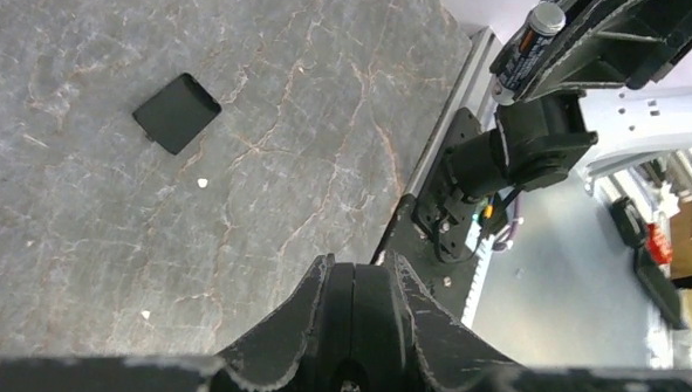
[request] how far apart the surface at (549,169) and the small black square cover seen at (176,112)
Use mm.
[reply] 319 mm
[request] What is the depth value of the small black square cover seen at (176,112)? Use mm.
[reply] 359 mm
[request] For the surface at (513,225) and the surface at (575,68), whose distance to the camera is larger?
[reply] the surface at (513,225)
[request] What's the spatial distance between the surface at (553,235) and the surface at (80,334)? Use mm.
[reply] 577 mm
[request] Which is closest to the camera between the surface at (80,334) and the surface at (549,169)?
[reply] the surface at (80,334)
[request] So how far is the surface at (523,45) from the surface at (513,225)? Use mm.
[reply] 462 mm
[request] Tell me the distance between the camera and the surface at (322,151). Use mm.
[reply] 444 mm
